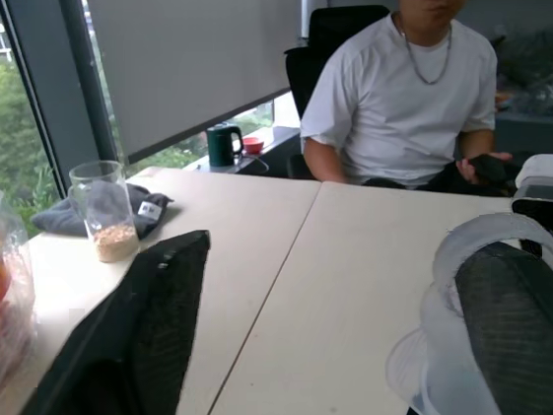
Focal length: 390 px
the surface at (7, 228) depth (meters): 0.323
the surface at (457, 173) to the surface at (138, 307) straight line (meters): 1.031
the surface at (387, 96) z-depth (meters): 0.908
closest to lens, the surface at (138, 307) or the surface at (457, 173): surface at (138, 307)
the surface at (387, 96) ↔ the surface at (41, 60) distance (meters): 0.770
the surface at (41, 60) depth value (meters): 0.855
